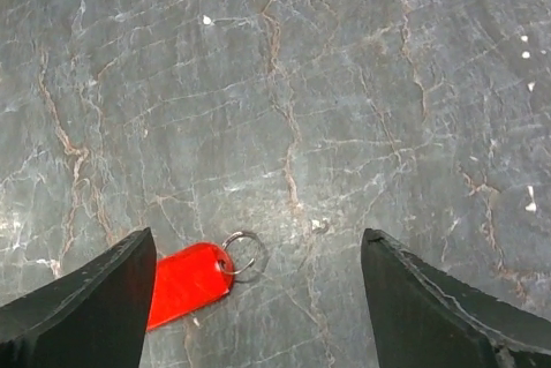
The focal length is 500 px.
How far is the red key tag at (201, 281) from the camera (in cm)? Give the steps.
Real span ≈ 2.2 cm
Endpoints: (187, 248), (211, 302)
Span in pixels = √((211 - 187)² + (302 - 248)²) = 59 px
Depth = focal length × real span / span in pixels = 500 × 2.2 / 59 = 18.6 cm
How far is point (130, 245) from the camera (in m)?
0.128
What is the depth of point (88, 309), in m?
0.092
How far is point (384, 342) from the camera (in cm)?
12.3
